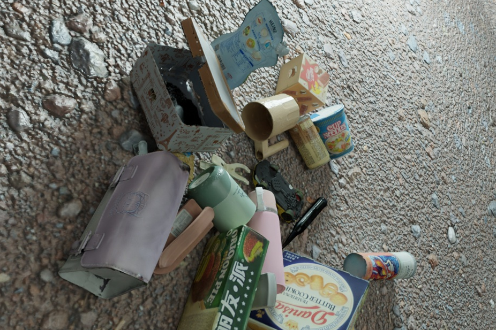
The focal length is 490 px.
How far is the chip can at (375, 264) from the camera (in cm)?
119.4
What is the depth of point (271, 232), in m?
0.882
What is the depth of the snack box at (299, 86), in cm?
114.4
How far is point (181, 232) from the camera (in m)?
0.772
